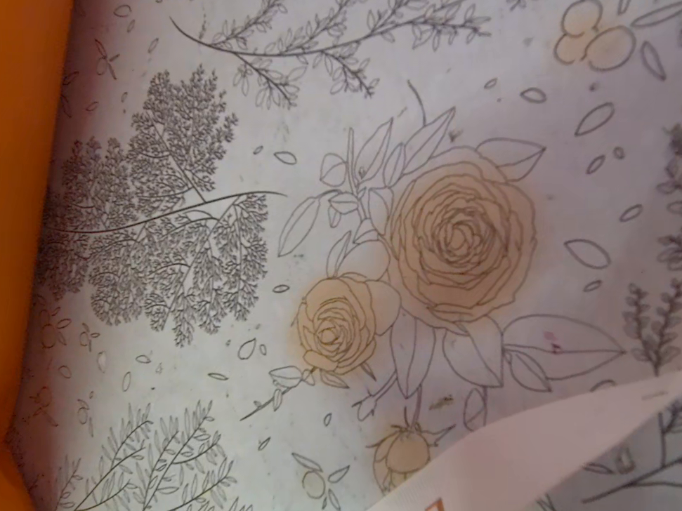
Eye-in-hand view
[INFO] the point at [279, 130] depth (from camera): 15.2 cm
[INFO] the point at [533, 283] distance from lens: 10.8 cm
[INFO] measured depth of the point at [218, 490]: 15.2 cm
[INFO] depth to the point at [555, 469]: 10.1 cm
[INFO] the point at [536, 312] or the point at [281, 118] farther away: the point at [281, 118]
